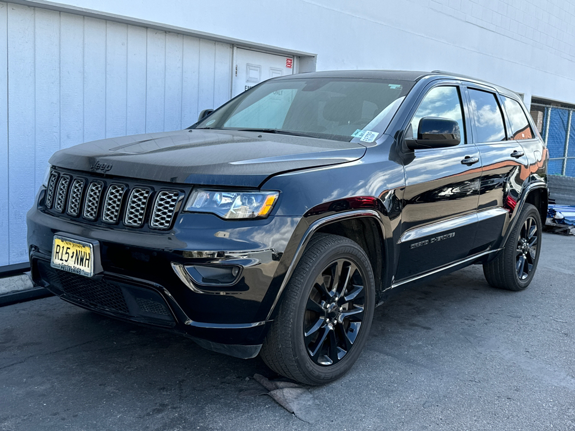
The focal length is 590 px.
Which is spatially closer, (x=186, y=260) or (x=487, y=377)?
(x=186, y=260)

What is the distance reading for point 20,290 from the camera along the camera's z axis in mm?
4520

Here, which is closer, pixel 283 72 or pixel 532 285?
pixel 532 285

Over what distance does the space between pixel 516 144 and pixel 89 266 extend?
373cm

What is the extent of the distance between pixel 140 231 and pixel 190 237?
0.92 feet

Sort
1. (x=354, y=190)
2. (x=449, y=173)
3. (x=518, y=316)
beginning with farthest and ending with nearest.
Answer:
(x=518, y=316)
(x=449, y=173)
(x=354, y=190)

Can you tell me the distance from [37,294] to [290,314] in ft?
8.45

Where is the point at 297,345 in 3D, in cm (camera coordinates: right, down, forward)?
(5, 64, 289)

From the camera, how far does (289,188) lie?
277cm

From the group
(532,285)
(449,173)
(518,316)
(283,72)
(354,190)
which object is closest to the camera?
(354,190)

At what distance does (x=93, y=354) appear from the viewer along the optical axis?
3453mm

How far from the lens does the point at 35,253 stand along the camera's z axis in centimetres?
315

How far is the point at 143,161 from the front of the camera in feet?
9.45

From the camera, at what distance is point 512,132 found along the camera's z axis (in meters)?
5.08

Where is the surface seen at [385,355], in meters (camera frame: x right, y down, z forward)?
(0.61, 0.87, 3.67)

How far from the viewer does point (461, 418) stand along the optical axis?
293 cm

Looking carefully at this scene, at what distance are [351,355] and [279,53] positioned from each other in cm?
507

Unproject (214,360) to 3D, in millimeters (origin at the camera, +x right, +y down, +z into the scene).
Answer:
(-429, 846, 3451)

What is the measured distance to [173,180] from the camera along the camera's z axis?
273cm

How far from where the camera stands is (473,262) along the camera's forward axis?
459 centimetres

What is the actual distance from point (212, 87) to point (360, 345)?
419 cm

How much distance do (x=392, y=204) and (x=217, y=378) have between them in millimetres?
1373

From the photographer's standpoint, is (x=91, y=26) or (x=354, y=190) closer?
(x=354, y=190)
